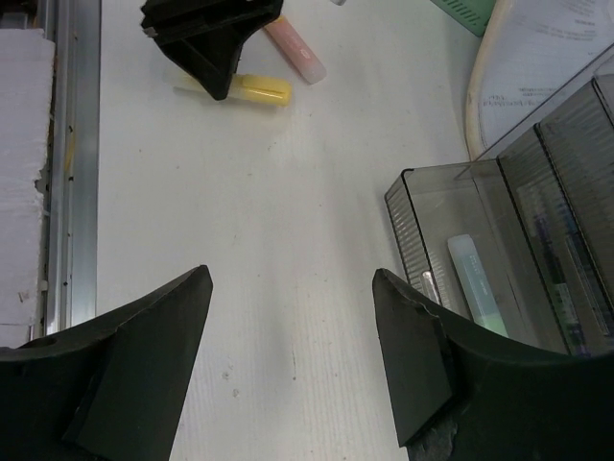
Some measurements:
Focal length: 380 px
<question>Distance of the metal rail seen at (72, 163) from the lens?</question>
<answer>It's roughly 34.1 centimetres from the lens.</answer>
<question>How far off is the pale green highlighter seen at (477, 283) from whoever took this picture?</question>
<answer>Looks like 34.9 centimetres.</answer>
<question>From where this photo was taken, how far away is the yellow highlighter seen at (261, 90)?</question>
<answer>35.4 centimetres.</answer>
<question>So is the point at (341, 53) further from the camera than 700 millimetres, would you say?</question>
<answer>No.</answer>
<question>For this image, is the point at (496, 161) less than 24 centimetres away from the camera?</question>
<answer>No.</answer>
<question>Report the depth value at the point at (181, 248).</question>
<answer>Roughly 32.5 centimetres from the viewpoint.</answer>
